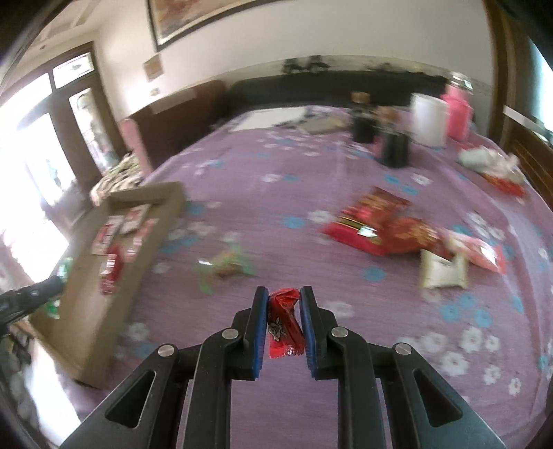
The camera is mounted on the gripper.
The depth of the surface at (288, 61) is 47.6 inches.
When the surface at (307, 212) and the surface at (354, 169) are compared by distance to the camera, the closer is the surface at (307, 212).
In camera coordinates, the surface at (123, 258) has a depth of 9.0 inches.
